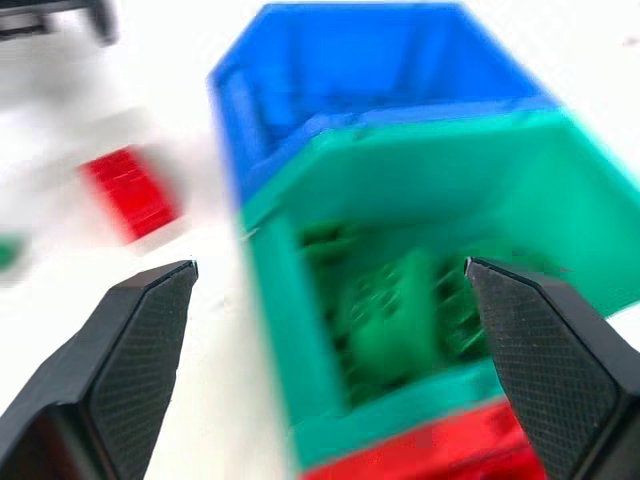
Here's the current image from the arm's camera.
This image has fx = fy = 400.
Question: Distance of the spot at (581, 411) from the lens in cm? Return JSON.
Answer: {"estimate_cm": 6.2}

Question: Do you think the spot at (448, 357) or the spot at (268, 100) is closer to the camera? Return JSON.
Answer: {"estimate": "spot at (448, 357)"}

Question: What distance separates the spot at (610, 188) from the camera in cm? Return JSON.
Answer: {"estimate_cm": 18.5}

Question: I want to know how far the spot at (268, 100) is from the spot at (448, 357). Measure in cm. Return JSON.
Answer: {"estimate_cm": 18.8}

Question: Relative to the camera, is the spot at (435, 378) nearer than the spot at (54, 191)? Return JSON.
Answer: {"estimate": true}

